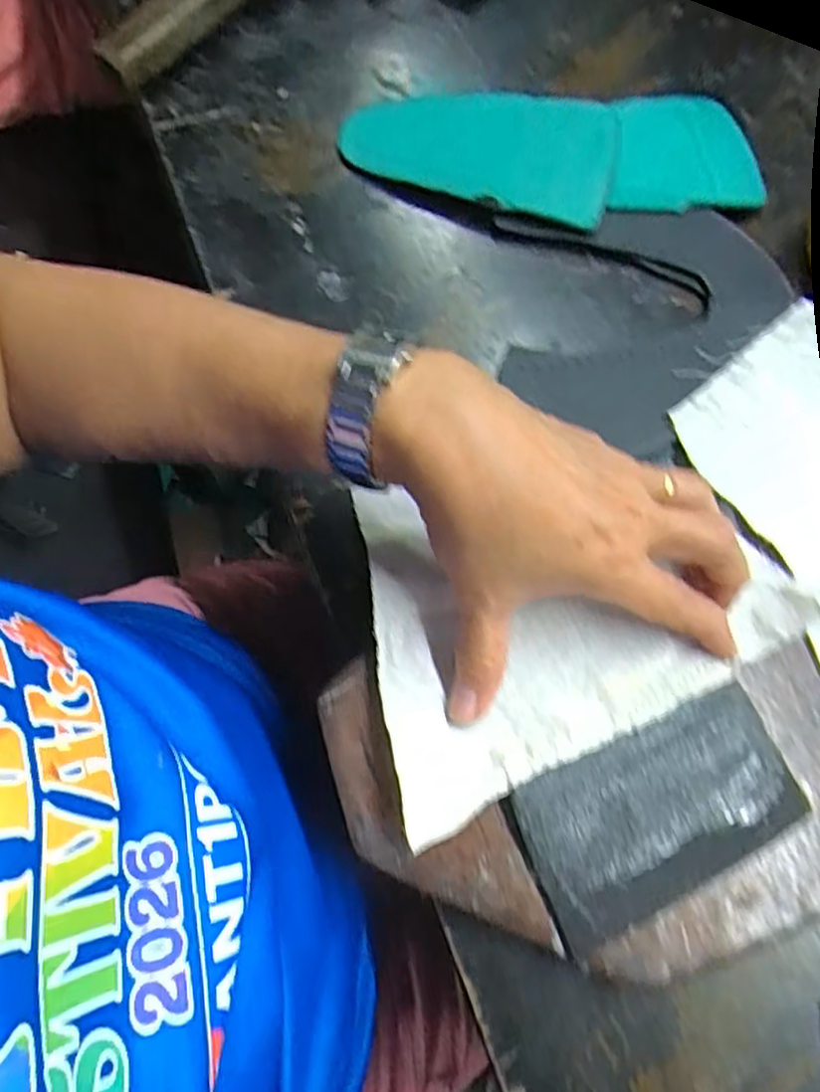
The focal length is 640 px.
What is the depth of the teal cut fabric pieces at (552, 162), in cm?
37.5
